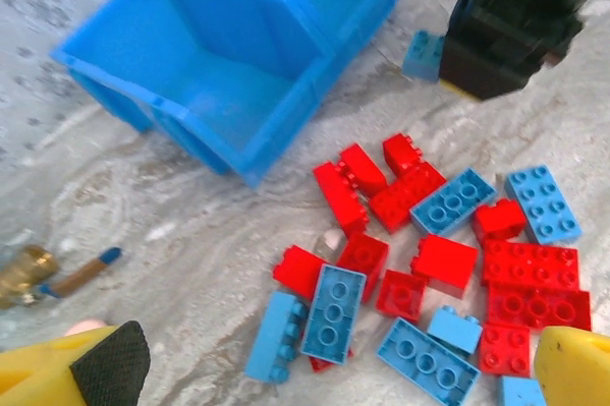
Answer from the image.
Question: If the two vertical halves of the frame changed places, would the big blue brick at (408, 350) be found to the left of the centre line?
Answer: yes

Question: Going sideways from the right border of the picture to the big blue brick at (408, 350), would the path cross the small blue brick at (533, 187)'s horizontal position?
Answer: yes

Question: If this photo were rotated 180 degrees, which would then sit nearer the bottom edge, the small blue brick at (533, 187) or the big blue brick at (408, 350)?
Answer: the small blue brick

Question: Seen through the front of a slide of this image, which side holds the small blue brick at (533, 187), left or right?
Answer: right

